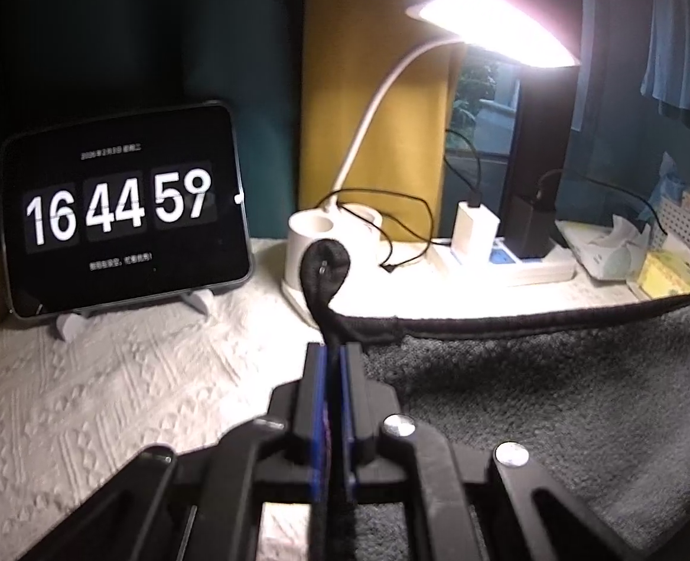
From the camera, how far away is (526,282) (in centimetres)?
38.2

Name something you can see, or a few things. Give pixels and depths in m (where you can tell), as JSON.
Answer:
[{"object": "tablet clock", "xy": [126, 214], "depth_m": 0.281}, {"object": "dark grey towel", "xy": [569, 403], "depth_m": 0.130}, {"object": "white textured tablecloth", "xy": [96, 403], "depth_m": 0.207}, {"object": "lit white desk lamp", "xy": [319, 231]}]

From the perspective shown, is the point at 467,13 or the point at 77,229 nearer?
the point at 467,13

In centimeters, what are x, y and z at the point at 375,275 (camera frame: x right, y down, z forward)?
(3.1, -0.5, 36.5)

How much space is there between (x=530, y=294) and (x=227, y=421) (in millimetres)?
331

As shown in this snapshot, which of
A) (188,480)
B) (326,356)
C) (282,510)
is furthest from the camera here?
(282,510)

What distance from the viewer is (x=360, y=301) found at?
0.330m

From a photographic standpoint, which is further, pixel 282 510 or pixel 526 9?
pixel 282 510

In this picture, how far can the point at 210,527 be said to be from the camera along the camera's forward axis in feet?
0.157

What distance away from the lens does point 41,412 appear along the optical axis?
184 millimetres

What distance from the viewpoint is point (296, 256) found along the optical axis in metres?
0.318

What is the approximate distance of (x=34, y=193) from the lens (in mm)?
236

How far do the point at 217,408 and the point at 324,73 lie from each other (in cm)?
29.1

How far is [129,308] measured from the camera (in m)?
0.297

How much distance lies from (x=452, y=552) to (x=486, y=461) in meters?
0.031

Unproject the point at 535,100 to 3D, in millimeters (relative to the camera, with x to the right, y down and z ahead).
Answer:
(289, -264, 439)

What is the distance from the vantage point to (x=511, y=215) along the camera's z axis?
389mm

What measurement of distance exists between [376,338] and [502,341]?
5.3 cm
